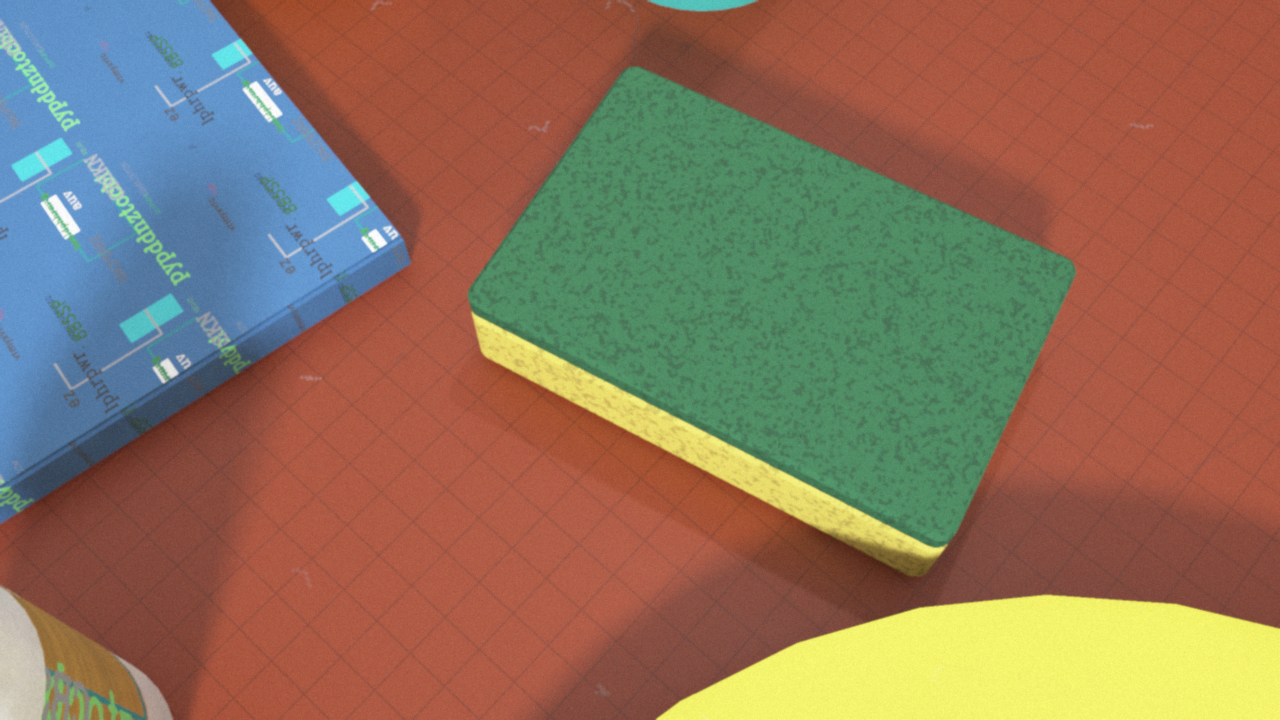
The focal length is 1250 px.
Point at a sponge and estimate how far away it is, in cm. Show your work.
Location: (773, 315)
Endpoints: (537, 191), (1005, 425)
Size in the image = sqrt((1005 - 537)**2 + (425 - 191)**2) = 523 px
True size ~ 10.3 cm
Depth = focal length * true size / size in the image = 1250 * 10.3 / 523 = 24.6 cm
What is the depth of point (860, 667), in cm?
21.7
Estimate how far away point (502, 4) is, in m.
0.311
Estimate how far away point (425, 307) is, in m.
0.274
